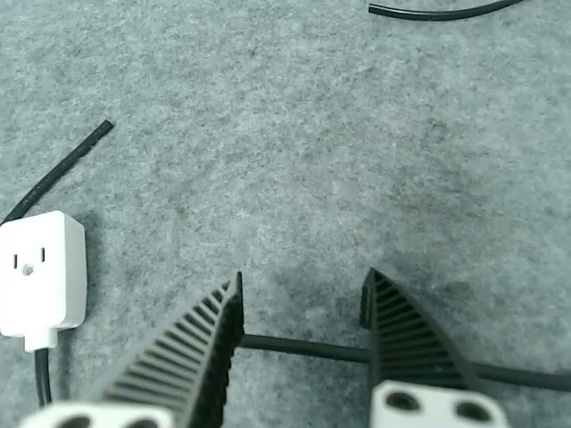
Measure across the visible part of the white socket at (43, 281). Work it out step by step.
Actual size: about 5.5 cm
Edges: (43, 213), (43, 348)
Apparent size = 348 - 213 = 135 px
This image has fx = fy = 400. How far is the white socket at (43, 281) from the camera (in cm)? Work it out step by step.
Distance from the camera = focal length * actual size / apparent size = 400 * 5.5 / 135 = 16.3 cm
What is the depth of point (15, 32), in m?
0.250
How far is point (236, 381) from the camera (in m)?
0.158
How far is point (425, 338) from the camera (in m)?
0.090
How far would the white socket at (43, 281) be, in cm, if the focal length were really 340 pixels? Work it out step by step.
Distance from the camera = focal length * actual size / apparent size = 340 * 5.5 / 135 = 13.9 cm
